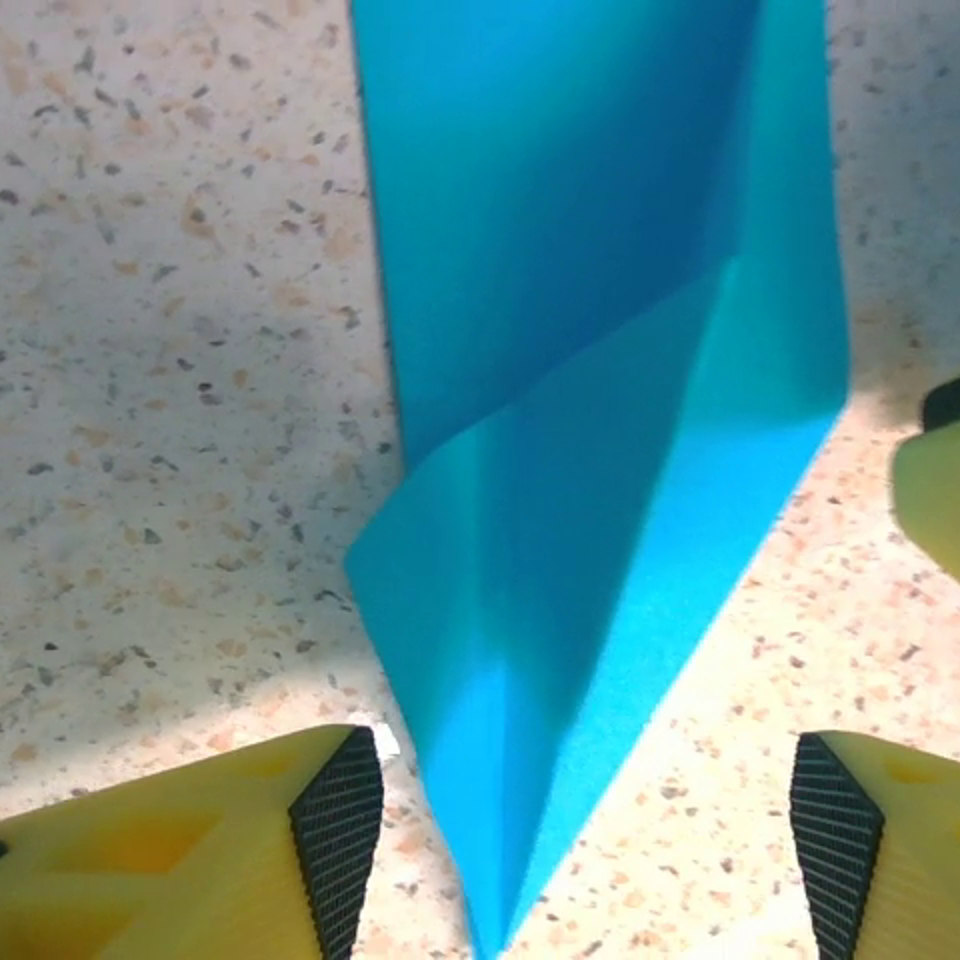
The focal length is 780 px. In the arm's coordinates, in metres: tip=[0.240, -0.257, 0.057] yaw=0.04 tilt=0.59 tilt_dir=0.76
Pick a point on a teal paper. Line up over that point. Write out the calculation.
Teal paper: pixel (601, 171)
Where the gripper would land: (473, 658)
Offset right in the picture ~ 0.026 m
Offset up in the picture ~ 0.085 m
Picture right, in the arm's axes = (cos(yaw), sin(yaw)) = (cos(0.04), sin(0.04)) = (0.999, 0.040)
Picture up, in the arm's axes = (-sin(yaw), cos(yaw)) = (-0.040, 0.999)
Move = offset right * picture right + offset up * picture up = 0.026 * (0.999, 0.040) + 0.085 * (-0.040, 0.999) = (0.023, 0.086) m
New position = tip + move = (0.240, -0.257) + (0.023, 0.086) = (0.263, -0.171) m
Distance to move = sqrt(0.023**2 + 0.086**2) = 0.089 m
Lined up already (within 0.02 m)? 0.089 >= 0.02, so no
